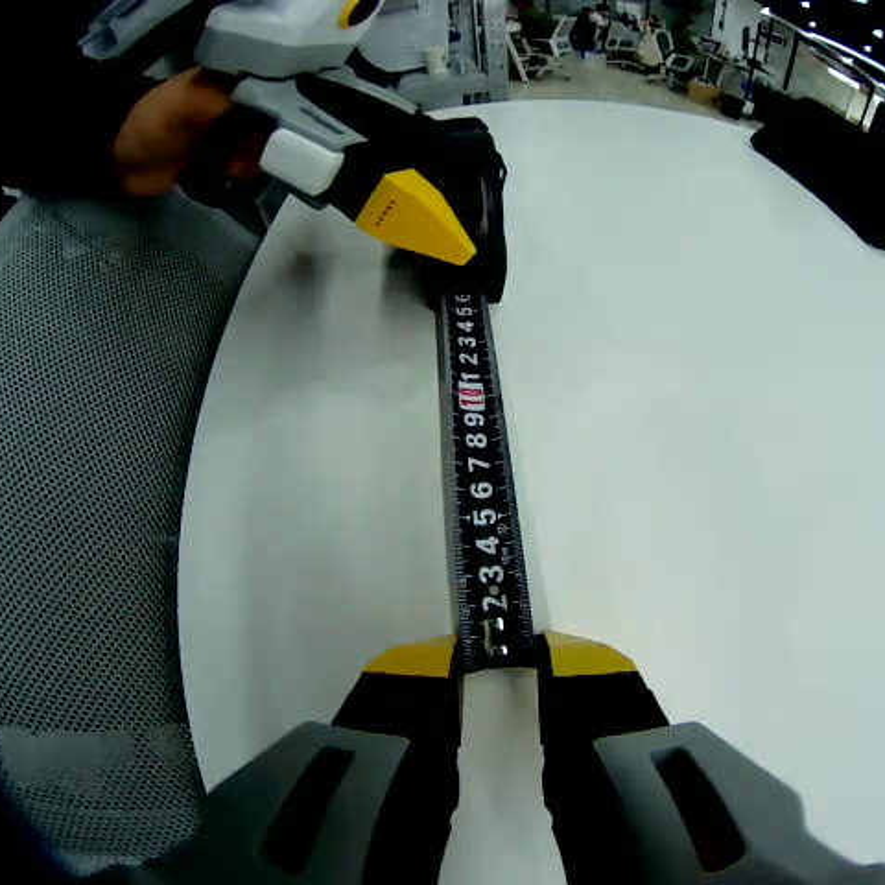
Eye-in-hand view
Q: I'm curious how wide the tape measure at pixel (487, 570) is.
A: 2.1 cm, roughly.
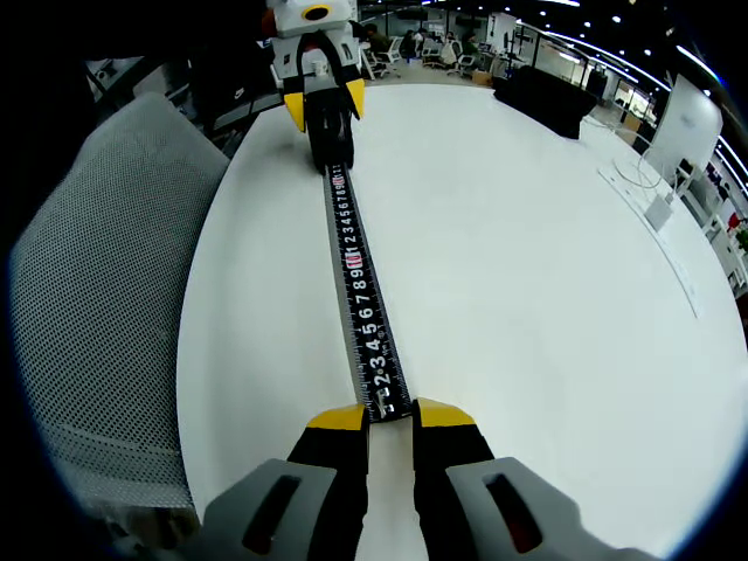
Q: I'm curious how wide the black tape measure at pixel (372, 353) is.
A: 2.6 cm, roughly.
